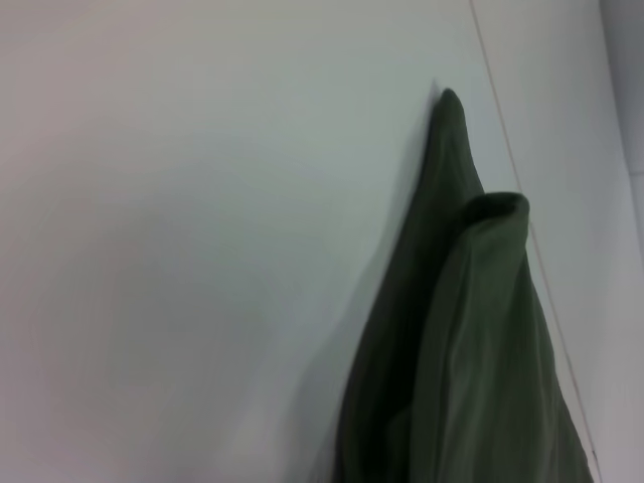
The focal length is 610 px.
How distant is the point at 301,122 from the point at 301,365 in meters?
0.075

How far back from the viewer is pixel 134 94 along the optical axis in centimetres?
13.4

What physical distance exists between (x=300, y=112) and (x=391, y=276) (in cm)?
7.8

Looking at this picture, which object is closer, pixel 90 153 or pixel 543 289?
pixel 90 153

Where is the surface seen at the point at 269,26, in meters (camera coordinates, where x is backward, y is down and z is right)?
(-0.179, -0.064, -0.013)

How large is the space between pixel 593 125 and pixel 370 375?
60.7 centimetres

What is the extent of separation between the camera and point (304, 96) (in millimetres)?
194

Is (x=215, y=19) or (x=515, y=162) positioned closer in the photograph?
(x=215, y=19)

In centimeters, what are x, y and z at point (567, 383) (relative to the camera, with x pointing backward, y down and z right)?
(-48.9, 11.0, 19.9)

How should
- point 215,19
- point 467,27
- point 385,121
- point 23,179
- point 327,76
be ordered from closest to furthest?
point 23,179, point 215,19, point 327,76, point 385,121, point 467,27

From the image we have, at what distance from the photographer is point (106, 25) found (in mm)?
128

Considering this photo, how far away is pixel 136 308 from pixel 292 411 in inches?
2.55

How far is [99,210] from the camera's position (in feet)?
0.405

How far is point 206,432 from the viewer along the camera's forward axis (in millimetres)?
145

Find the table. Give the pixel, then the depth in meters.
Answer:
(201, 252), 0.148 meters

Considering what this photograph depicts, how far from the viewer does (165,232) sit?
0.453 feet

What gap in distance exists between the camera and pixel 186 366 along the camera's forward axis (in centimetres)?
14.1

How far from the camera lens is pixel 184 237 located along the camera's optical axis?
0.469 ft

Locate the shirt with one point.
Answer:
(472, 342)
